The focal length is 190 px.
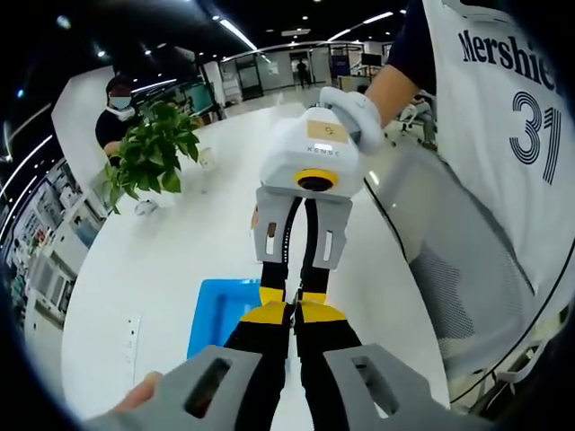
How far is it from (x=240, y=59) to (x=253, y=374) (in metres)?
6.67

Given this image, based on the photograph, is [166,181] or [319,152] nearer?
[319,152]

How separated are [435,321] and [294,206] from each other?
1.103 ft

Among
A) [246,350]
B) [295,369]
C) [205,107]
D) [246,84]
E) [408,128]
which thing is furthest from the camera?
[246,84]

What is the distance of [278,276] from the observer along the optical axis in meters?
0.15

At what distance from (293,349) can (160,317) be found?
280 mm

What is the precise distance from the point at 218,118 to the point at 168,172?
139.0 cm

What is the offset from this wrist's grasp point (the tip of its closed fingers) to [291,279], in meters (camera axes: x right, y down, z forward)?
(-0.002, 0.053, 0.203)

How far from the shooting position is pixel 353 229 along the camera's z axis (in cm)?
37.4

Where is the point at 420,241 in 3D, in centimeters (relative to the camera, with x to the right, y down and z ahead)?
(25.8, 5.2, 31.1)

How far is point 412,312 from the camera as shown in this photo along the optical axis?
0.742 feet

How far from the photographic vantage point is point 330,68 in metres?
4.30

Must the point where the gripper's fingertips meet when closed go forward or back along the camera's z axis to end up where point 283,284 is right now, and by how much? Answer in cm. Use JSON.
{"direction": "forward", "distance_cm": 3.6}

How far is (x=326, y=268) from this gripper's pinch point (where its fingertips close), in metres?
0.05

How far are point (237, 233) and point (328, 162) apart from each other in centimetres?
35.3

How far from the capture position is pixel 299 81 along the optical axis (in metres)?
4.91

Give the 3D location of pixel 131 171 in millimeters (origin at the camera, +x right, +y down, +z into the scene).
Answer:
(-445, -123, 380)

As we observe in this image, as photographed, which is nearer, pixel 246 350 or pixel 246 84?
pixel 246 350

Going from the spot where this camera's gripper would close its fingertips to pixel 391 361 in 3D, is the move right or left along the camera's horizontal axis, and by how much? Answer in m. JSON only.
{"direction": "right", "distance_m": 0.031}

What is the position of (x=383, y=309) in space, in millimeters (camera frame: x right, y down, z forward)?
(146, 148, 247)

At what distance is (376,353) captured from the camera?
0.05 metres

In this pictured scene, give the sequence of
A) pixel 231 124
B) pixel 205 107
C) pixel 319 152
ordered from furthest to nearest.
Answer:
pixel 205 107 → pixel 231 124 → pixel 319 152

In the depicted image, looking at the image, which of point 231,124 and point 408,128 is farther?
point 408,128

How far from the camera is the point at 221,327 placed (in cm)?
26.4

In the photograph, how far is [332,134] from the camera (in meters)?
0.11

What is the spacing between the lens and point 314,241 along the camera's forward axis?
159 millimetres

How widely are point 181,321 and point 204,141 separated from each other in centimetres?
108.3
